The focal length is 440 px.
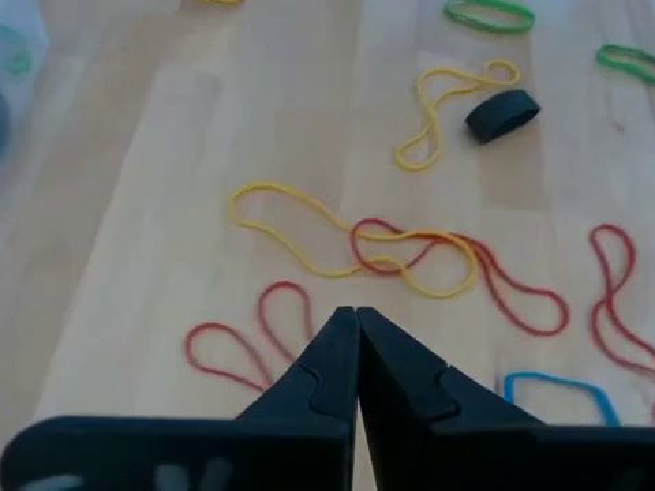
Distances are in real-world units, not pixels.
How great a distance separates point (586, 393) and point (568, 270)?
0.245 ft

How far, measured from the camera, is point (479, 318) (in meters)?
0.263

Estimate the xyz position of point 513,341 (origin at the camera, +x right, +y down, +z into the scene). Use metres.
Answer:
(0.107, 0.056, 0.260)

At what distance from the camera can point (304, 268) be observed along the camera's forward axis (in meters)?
0.260

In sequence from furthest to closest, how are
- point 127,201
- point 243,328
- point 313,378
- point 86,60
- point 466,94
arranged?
point 466,94
point 86,60
point 127,201
point 243,328
point 313,378

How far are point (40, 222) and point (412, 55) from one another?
0.943ft

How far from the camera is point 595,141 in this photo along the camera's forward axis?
0.336 meters

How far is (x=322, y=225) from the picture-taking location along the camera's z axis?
10.77 inches

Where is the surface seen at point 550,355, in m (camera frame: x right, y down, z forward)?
(0.128, 0.063, 0.260)

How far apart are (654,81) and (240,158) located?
340 mm

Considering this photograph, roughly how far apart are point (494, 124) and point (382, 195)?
0.094m

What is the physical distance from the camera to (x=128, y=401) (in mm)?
215

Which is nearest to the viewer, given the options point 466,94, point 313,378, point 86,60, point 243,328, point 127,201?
point 313,378

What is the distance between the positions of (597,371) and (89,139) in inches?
13.31

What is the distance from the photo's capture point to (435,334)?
0.835 ft

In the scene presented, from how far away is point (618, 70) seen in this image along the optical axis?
37.3 cm

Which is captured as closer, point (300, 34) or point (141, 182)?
point (141, 182)

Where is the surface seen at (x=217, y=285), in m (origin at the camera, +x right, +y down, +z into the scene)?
(-0.063, 0.023, 0.247)

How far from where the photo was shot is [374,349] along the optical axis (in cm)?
8.2

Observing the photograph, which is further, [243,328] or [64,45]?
[64,45]

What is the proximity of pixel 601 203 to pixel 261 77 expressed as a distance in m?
0.252

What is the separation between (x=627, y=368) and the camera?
0.264 metres

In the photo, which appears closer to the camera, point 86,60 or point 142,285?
point 142,285
